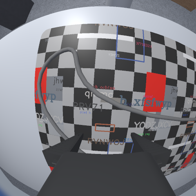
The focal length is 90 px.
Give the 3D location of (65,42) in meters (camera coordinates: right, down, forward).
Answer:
(-0.046, -0.075, 0.109)

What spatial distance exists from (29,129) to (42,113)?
0.06 meters

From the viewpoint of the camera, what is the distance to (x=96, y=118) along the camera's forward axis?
0.397ft

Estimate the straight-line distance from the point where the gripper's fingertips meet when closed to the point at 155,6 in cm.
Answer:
153.7

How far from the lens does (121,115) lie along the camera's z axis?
118 millimetres

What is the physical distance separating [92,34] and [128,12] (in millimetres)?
70

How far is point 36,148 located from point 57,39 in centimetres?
19.6

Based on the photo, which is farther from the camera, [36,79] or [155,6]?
[155,6]

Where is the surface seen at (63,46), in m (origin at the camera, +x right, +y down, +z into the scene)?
(-0.049, -0.070, 0.110)

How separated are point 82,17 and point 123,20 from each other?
6.0 centimetres

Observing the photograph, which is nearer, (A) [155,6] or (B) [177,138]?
(B) [177,138]

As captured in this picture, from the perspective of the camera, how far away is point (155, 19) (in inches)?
3.67

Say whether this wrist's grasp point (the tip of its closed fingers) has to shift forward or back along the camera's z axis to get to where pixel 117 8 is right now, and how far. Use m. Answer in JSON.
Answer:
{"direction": "back", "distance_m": 0.018}

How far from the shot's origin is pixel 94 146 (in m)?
0.13

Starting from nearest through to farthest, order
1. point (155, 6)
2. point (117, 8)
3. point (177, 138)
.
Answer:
1. point (117, 8)
2. point (177, 138)
3. point (155, 6)

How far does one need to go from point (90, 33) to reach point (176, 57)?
0.434 ft

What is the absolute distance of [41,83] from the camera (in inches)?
4.70

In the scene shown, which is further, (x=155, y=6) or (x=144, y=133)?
(x=155, y=6)

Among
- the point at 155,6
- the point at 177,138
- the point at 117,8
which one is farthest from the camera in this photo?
the point at 155,6

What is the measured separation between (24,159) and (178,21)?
6.035ft

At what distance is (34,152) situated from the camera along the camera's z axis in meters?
0.14

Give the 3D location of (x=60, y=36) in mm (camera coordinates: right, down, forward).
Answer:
(-56, -87, 108)

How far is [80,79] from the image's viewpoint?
4.53 inches

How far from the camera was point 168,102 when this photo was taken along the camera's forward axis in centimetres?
11.1

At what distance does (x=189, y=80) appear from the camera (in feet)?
0.34

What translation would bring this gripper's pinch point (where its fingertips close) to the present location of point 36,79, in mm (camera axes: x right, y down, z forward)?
(-104, -74, 5)

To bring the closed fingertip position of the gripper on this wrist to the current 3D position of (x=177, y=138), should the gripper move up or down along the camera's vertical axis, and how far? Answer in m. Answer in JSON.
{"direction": "down", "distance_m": 0.030}
